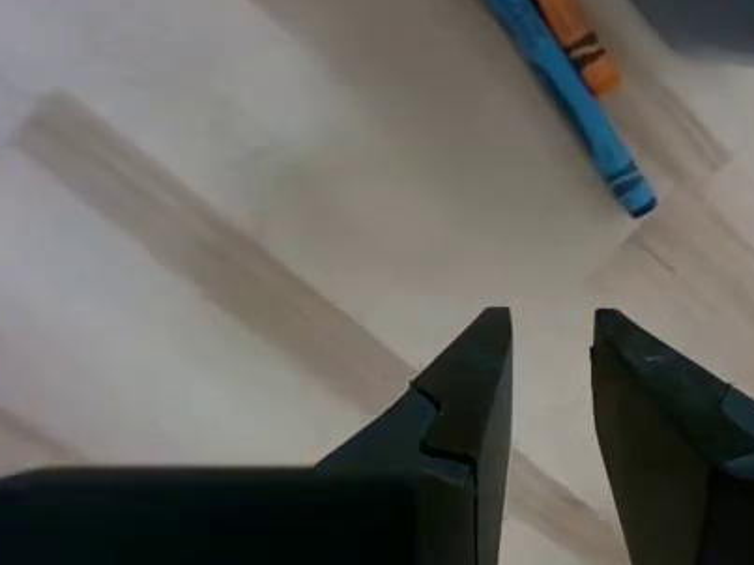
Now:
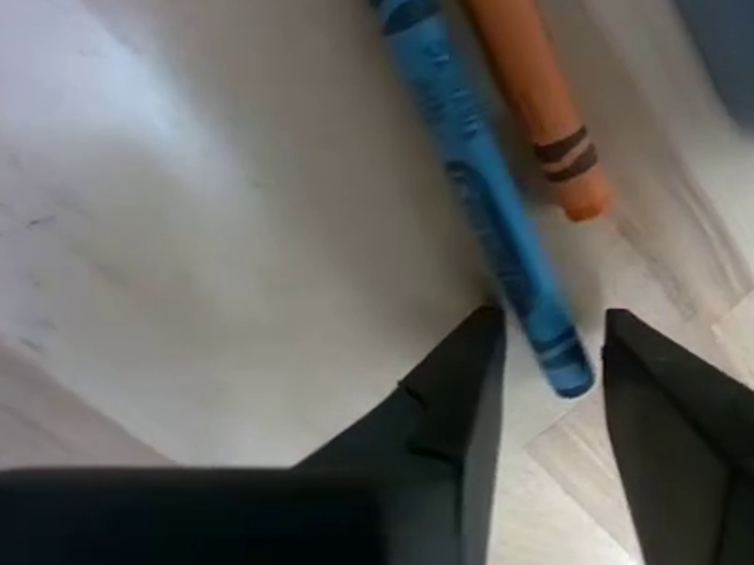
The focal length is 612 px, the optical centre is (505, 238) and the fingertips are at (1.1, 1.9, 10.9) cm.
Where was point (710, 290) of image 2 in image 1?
[694, 163]
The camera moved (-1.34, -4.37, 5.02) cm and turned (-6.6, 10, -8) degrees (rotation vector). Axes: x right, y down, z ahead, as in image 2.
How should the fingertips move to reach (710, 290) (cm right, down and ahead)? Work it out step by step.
In image 1: (694, 163)
Lens distortion: small
Without the rotation = (694, 163) rotated by (6.6, -10, 8) degrees = (598, 114)
Parallax in y = 114 - 290 = -176 px
Pixels from centre = 114 - 238 = -124 px
Depth = (focal length * move down - pixels from centre * move ahead) / parallax = (612 * (-4.37) - (-124) * 5.02) / (-176) = (-2674.44 - (-622.48)) / (-176) = -2051.96 / (-176) = 11.7 cm
Right of the camera = (x - centre x) * depth / focal length = (710 - 505) * 11.7 / 612 = 3.9 cm
Down from the camera = (y - centre y) * depth / focal length = (290 - 238) * 11.7 / 612 = 1.0 cm
Offset = (right, down, depth) - fingertips = (3.9, 1.0, 11.7) - (1.1, 1.9, 10.9) = (2.8, -0.9, 0.8) cm
Is that point where the fingertips would close? maybe
